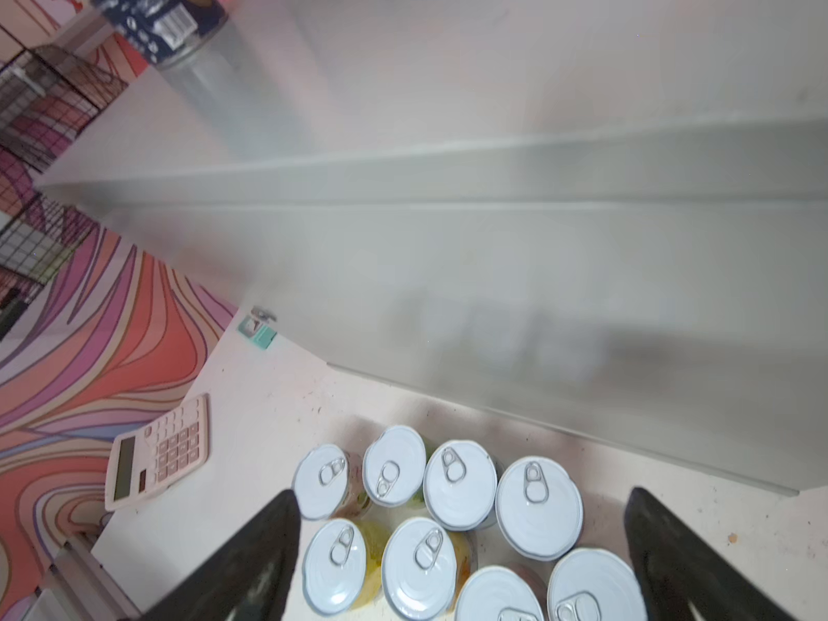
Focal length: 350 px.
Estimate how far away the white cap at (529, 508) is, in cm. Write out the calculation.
Real size ≈ 7.4 cm
Opposite edges: (496, 508), (582, 508)
Size in pixels = 582 - 496 = 86 px
Distance from the camera = focal length * real size / size in pixels = 350 * 7.4 / 86 = 30.1 cm
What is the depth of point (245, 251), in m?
0.223
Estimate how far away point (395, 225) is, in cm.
14.0
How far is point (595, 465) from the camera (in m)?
0.355
